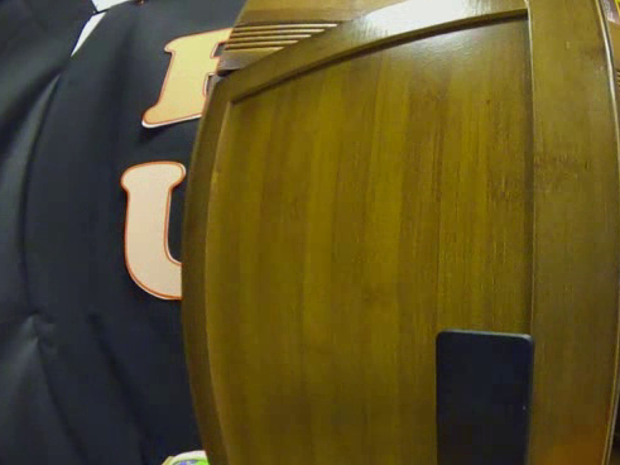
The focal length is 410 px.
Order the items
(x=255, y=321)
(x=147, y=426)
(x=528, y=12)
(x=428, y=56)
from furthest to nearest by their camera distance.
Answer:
(x=147, y=426)
(x=255, y=321)
(x=428, y=56)
(x=528, y=12)

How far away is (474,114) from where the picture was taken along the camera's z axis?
0.160 metres

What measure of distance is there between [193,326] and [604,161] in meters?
0.285

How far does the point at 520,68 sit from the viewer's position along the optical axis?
0.484ft

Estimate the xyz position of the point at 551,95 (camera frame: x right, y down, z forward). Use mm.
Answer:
(89, -68, 135)

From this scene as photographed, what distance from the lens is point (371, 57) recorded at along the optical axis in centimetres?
20.4

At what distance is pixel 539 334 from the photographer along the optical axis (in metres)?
0.125

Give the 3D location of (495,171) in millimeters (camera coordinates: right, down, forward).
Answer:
(72, -30, 150)

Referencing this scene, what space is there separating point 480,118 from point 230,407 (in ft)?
0.855

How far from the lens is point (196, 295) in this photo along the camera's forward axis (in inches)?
11.55

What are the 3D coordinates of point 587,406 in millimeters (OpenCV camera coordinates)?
(95, 71, 106)

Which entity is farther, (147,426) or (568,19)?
(147,426)

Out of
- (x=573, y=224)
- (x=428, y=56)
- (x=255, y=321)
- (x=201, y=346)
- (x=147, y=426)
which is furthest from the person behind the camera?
(x=147, y=426)

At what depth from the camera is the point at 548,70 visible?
136 mm

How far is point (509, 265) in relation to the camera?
14.0 centimetres

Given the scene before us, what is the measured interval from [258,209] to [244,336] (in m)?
0.090

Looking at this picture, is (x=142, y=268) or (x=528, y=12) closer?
(x=528, y=12)

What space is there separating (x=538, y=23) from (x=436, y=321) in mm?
162

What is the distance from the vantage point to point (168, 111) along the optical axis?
32.97 inches

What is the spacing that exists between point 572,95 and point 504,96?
0.099 feet

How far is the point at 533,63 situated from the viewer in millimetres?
142

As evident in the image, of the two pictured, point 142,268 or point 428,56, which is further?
point 142,268

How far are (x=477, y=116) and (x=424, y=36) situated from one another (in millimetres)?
67
